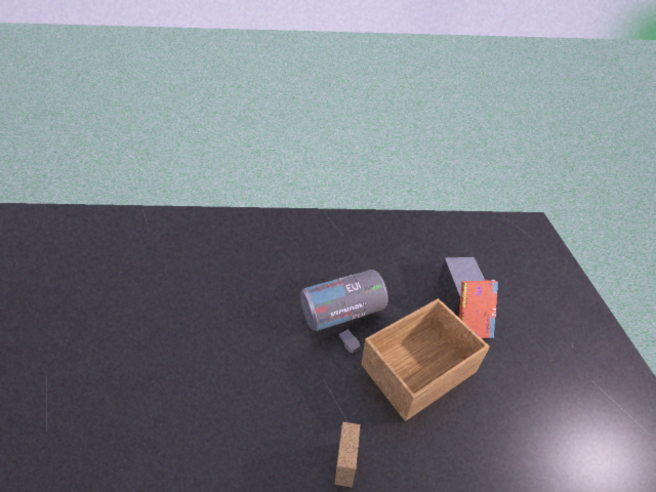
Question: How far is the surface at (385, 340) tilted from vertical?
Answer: Approximately 0 deg.

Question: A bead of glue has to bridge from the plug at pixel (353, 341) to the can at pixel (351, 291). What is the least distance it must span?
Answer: Approximately 12 millimetres.

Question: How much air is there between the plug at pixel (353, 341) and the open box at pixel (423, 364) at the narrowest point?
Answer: Approximately 21 millimetres.

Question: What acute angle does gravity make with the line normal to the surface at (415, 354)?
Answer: Approximately 0 deg.

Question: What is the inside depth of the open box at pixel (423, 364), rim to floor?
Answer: Approximately 60 millimetres.

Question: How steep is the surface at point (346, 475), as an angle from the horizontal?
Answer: Approximately 90 deg.

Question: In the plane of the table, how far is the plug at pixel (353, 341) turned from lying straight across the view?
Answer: Approximately 56 deg.

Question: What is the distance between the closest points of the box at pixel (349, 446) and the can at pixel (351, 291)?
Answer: Approximately 151 millimetres.

